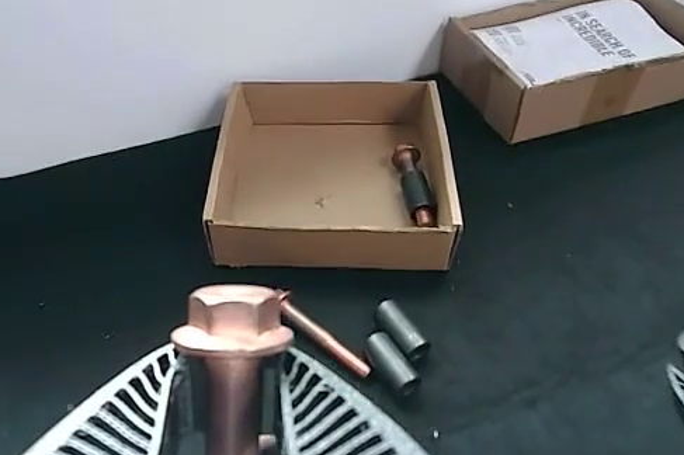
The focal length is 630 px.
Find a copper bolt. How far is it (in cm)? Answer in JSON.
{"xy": [297, 318], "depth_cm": 37.6}
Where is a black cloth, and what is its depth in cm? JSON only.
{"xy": [0, 297], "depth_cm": 38.9}
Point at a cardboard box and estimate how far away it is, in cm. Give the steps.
Location: (302, 190)
Edge pixels: (212, 175), (452, 175)
Size in pixels = 452 - 212 = 240 px
True size ≈ 15.8 cm
Depth = focal length · true size / size in pixels = 630 · 15.8 / 240 = 41.5 cm
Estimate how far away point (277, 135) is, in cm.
50.1
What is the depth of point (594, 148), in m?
0.49
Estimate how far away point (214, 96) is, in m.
0.49
